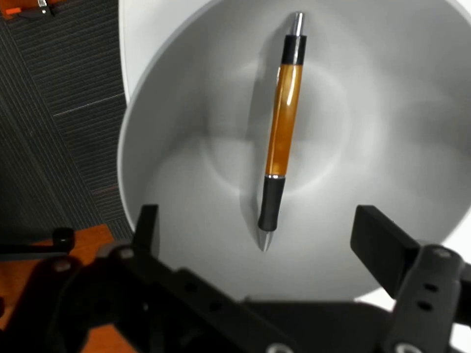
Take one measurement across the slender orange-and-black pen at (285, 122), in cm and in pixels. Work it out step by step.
Physical size ≈ 1.3 cm
Edges: (271, 121), (294, 124)
Size in pixels = √((294 - 271)² + (124 - 121)²) = 23 px
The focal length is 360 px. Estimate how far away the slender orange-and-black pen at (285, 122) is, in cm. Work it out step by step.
Depth = focal length · physical size / size in pixels = 360 · 1.3 / 23 = 20.3 cm
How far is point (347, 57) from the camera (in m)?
0.198
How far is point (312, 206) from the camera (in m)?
0.239
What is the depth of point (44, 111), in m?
0.976
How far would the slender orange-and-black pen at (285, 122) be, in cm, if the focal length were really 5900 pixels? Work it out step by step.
Depth = focal length · physical size / size in pixels = 5900 · 1.3 / 23 = 333.5 cm
